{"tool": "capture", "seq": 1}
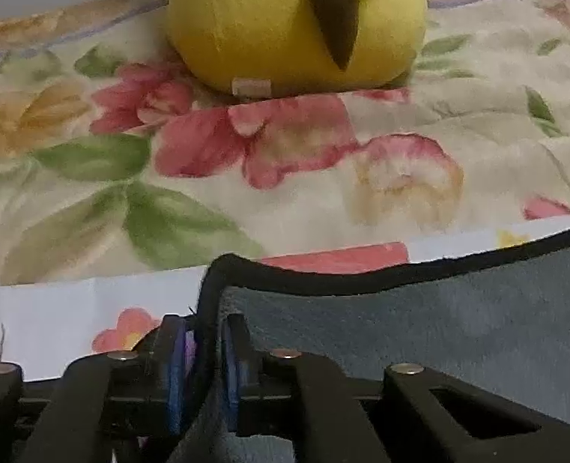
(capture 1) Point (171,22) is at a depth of 47.4 centimetres.
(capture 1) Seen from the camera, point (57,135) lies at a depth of 40.5 centimetres.
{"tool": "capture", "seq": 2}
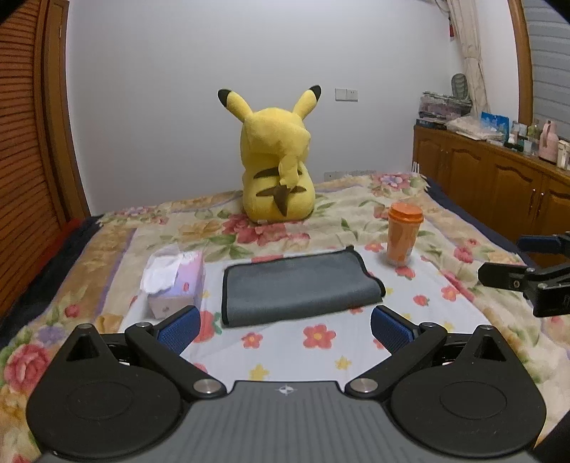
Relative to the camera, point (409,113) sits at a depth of 173.8 centimetres.
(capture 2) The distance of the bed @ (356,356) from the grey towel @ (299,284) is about 19.2 centimetres.
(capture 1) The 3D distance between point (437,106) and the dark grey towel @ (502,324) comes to 26.8 centimetres.
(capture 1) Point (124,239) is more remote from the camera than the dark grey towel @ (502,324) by 8.3 centimetres.
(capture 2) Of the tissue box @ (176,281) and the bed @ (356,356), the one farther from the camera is the tissue box.
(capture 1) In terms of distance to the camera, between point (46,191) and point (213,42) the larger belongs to point (213,42).
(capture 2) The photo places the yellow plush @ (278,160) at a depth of 76.4 centimetres.
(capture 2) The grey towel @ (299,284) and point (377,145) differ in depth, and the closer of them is the grey towel @ (299,284).
